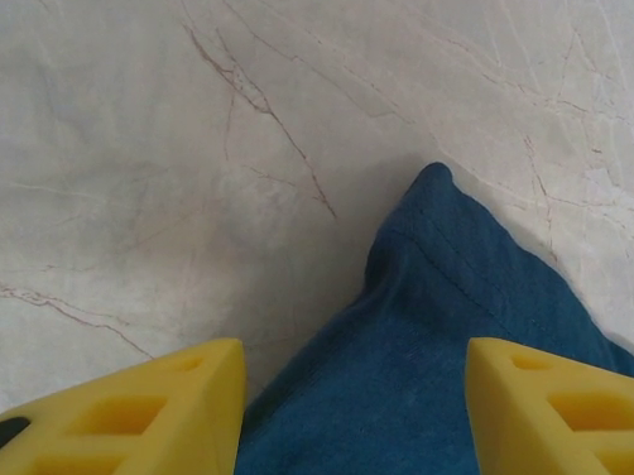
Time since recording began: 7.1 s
In the wrist camera image, what side-to-side and up-down translation aligns the tool tip with the navy t-shirt at pixel (x=435, y=289)? I need it in centimeters. Round it. Format: JSON Count left and down as positive.
Answer: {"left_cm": -2, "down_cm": 0}
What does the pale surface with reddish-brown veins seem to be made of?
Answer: It looks like marble or a marble-patterned material.
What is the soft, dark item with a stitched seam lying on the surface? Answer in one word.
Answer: Fabric
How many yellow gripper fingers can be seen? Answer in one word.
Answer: Two
How far does the TCP still need to travel forward to reach the level of the navy t-shirt at pixel (x=435, y=289)? I need it in centimeters. Round it. Format: JSON
Answer: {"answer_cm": 2}
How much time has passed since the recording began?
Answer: 7.1 seconds have passed since the recording began.
